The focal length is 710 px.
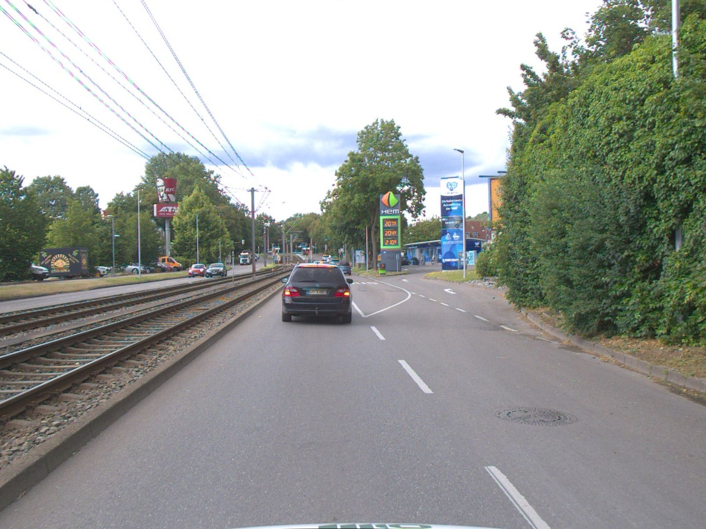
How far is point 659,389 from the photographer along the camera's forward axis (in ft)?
29.1

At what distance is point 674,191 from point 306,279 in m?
8.69

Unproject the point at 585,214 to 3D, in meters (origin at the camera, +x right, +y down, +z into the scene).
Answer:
(4.28, -0.88, 13.18)

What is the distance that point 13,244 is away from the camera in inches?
2001

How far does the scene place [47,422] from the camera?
247 inches

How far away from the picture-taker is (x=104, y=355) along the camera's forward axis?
37.3 ft

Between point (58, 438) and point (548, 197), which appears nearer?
point (58, 438)

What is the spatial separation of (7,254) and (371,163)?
40.3m

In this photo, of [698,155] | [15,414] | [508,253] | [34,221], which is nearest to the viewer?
[15,414]

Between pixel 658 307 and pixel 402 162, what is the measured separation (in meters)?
61.8

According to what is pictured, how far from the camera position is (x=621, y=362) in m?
11.1

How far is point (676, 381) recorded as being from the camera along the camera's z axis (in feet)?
31.0

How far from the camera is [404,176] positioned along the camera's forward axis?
261 ft

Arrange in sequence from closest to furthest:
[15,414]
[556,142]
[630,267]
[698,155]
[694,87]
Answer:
[15,414] < [694,87] < [698,155] < [630,267] < [556,142]

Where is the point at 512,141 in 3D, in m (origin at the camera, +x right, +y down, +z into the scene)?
(5.03, -3.69, 22.52)

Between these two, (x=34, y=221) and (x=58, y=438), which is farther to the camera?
(x=34, y=221)

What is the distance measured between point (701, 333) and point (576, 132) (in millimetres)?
5135

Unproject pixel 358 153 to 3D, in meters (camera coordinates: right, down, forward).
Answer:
(0.50, -10.99, 73.92)

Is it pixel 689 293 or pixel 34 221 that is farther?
pixel 34 221

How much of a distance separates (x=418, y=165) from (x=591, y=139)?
200 feet

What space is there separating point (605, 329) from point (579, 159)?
123 inches

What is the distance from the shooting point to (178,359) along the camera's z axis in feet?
33.1

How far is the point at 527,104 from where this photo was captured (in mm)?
22621
